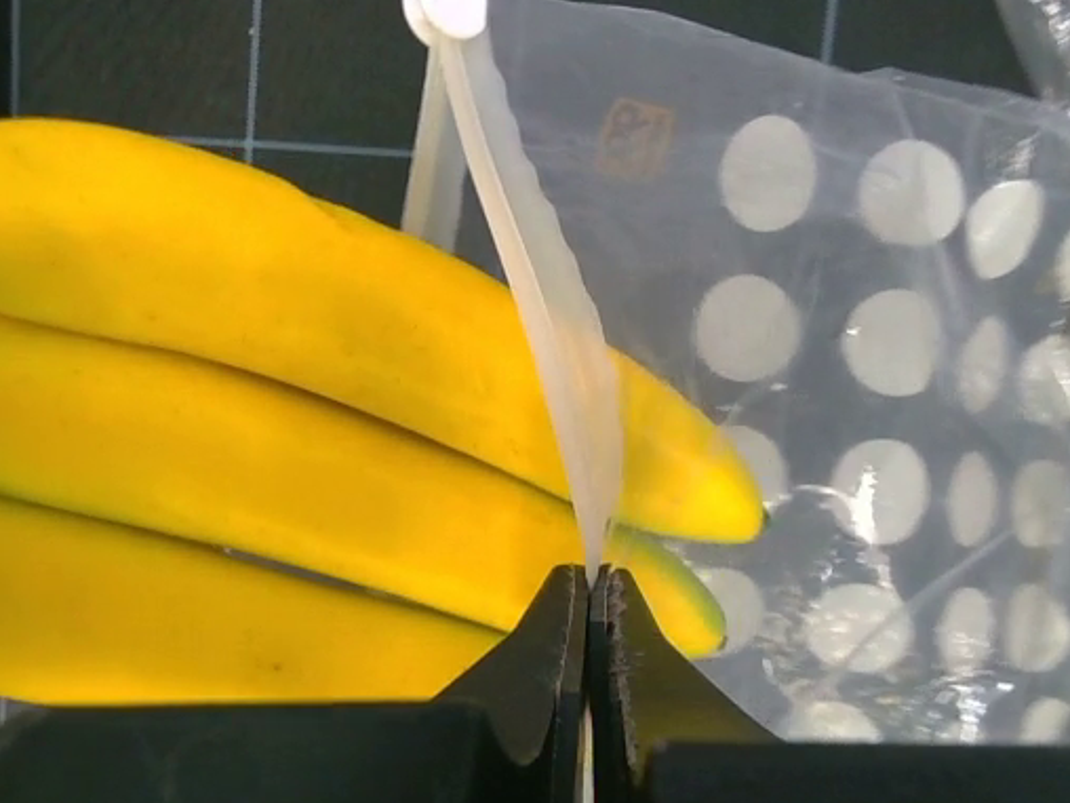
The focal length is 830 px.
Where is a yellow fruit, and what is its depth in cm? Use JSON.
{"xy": [150, 439], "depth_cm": 14.1}
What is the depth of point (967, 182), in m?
0.279
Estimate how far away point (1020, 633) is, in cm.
28.3
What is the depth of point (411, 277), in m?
0.153
